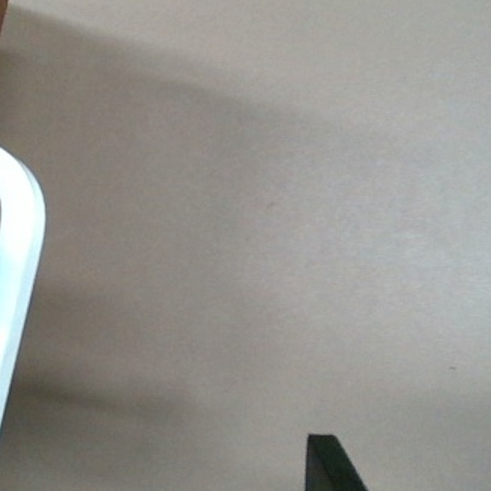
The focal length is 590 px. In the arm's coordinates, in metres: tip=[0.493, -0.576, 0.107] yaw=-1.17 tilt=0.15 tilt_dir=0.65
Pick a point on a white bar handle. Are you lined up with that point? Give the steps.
White bar handle: at (6, 298)
Going straight down, the gripper lands at: (159, 387)
Error right in the image: about -0.023 m
Error up in the image: about 0.048 m
Image right, in the arm's axes = (cos(yaw), sin(yaw)) = (cos(-1.17), sin(-1.17)) = (0.390, -0.921)
Image up, in the arm's axes = (-sin(yaw), cos(yaw)) = (0.921, 0.390)
Move = error right * image right + error up * image up = -0.023 * (0.390, -0.921) + 0.048 * (0.921, 0.390) = (0.035, 0.040) m
Target = tip + move = (0.493, -0.576) + (0.035, 0.040) = (0.528, -0.536) m
Length of the move = sqrt(0.035^2 + 0.040^2) = 0.053 m
Lined up (within 0.02 m)? 0.053 >= 0.02, so no
